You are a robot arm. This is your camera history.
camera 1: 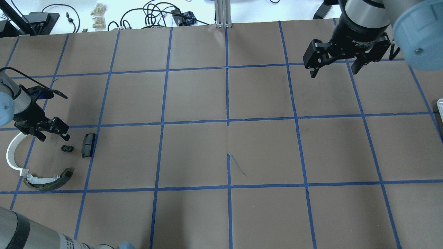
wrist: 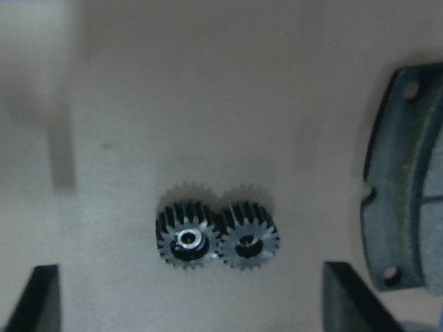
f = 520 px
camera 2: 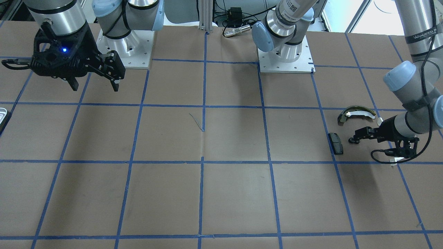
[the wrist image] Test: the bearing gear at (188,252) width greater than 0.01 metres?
Yes.
